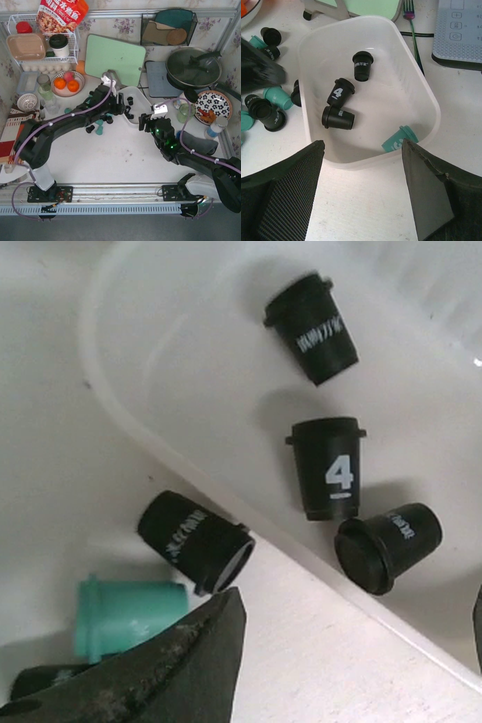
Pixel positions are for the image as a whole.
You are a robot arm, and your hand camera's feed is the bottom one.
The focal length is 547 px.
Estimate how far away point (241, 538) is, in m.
0.22
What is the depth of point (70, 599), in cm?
23.4
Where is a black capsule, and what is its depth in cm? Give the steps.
Position in the image: (197, 540)
Endpoints: (170, 563), (217, 516)
Size in the image = √((217 - 170)² + (563 - 516)²) = 66 px
True size ≈ 2.7 cm
Depth = focal length × true size / size in the image = 547 × 2.7 / 66 = 22.4 cm
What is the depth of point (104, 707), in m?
0.08
